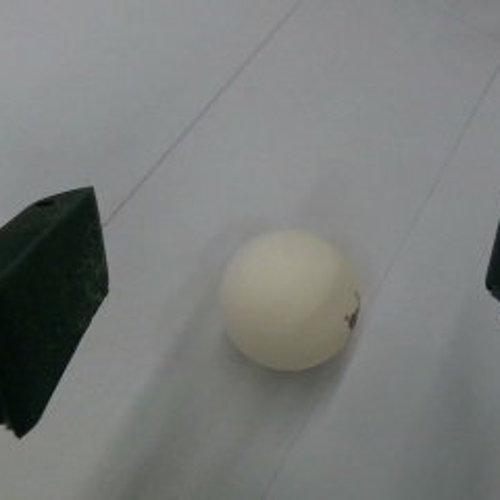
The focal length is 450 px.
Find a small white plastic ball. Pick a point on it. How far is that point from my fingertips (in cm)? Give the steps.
Where the fingertips would meet: at (288, 230), depth ≈ 10.8 cm
Small white plastic ball: at (286, 298), depth ≈ 11.6 cm
Forward = object depth − fingertip depth = 11.6 − 10.8 = 0.8 cm
Right of the fingertips ≈ 0.0 cm
Down from the fingertips ≈ 1.7 cm
Total distance = √(forward² + right² + down²) = √(0.8² + 0.0² + 1.7²) = 1.9 cm
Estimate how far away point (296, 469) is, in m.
0.13
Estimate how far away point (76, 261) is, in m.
0.09
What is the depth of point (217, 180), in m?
0.17
